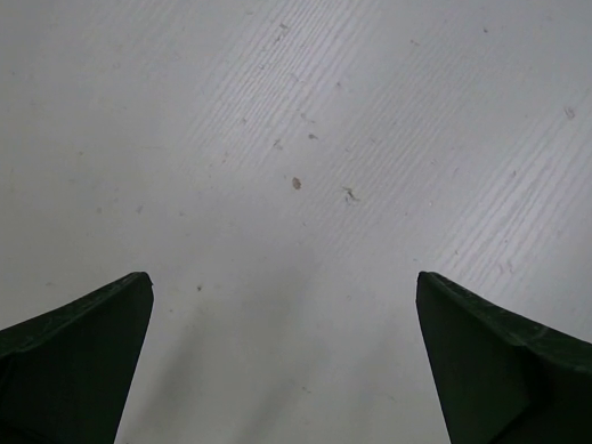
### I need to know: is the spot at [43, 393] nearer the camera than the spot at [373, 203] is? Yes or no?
yes

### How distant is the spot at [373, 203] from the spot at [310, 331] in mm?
71 millimeters

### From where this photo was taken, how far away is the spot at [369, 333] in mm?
221 millimeters

